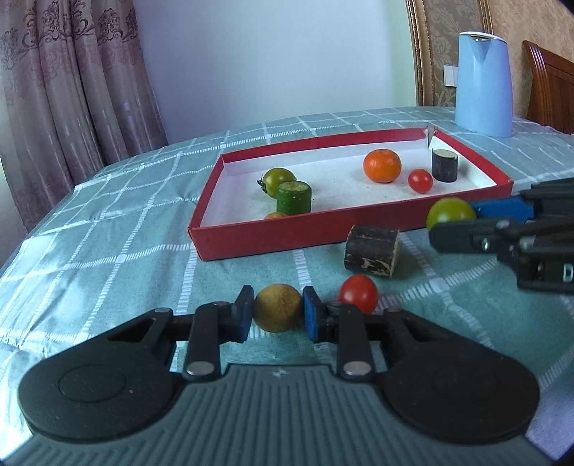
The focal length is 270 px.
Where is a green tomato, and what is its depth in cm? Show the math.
Pixel: (278, 178)
Edges: (263, 191), (287, 169)
Apparent size = √((287 - 263)² + (191 - 169)²) = 33 px
Actual size ≈ 3.4 cm
Distance from the camera = focal length · actual size / apparent size = 270 · 3.4 / 33 = 27.8 cm
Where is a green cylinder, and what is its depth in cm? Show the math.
Pixel: (293, 197)
Edges: (276, 198), (311, 198)
Apparent size = 311 - 276 = 35 px
Actual size ≈ 3.3 cm
Distance from the camera = focal length · actual size / apparent size = 270 · 3.3 / 35 = 25.5 cm
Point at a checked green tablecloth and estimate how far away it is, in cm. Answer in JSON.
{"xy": [108, 222], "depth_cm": 32.3}
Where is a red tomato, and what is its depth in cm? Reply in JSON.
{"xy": [359, 293], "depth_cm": 14.7}
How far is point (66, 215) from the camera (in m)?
0.393
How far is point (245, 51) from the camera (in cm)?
99.8
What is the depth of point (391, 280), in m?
0.175
